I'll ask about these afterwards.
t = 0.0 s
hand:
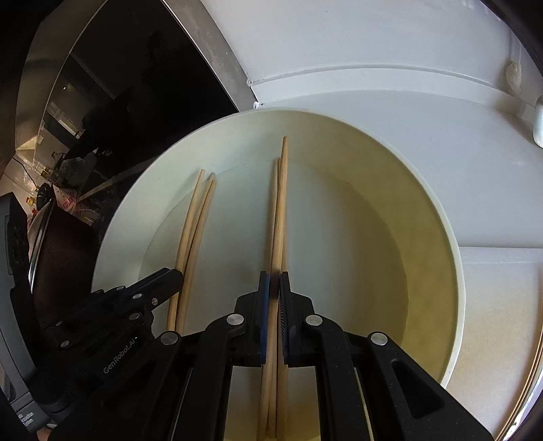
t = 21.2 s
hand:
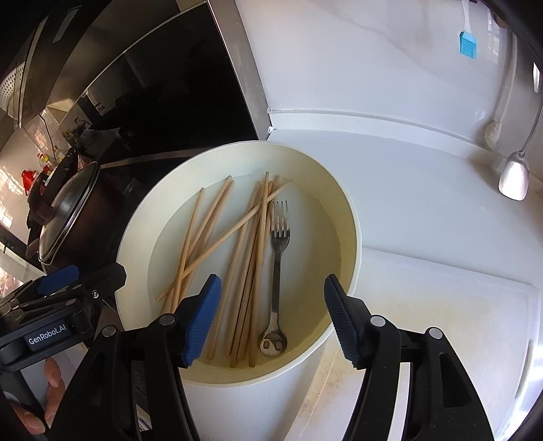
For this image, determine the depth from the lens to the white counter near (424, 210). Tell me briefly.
Estimated at 23.9 centimeters.

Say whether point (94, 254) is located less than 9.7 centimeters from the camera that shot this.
Nope.

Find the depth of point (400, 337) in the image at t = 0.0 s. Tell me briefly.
Approximately 10.4 centimeters.

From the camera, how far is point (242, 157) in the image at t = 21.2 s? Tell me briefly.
28.0 centimeters, roughly.

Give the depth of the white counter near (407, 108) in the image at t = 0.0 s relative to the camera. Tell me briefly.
Estimated at 19.6 centimeters.

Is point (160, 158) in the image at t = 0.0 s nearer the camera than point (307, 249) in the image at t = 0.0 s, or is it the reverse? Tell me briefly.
Should be point (307, 249) in the image at t = 0.0 s.

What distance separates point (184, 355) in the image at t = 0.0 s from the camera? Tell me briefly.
About 6.0 centimeters.

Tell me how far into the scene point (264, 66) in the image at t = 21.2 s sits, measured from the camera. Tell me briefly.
Somewhere near 28.6 centimeters.

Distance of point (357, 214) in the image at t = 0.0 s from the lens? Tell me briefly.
About 14.7 centimeters.

